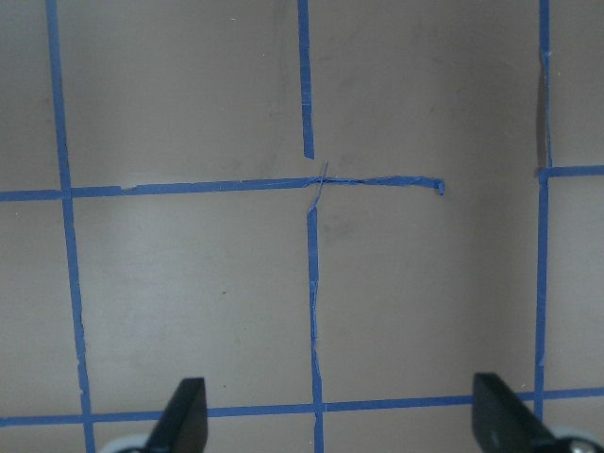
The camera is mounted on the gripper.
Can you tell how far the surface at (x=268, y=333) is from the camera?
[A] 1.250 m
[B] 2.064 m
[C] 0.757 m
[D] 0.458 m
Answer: D
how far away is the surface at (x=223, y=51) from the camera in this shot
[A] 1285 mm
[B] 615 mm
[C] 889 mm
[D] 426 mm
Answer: D
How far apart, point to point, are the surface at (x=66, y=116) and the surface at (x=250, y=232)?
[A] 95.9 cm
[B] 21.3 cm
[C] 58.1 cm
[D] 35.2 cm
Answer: B
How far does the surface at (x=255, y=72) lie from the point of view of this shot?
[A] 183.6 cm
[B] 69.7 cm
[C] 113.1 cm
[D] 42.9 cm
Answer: D
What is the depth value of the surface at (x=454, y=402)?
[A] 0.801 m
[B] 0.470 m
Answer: B
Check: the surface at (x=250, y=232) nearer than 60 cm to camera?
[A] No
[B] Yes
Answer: B
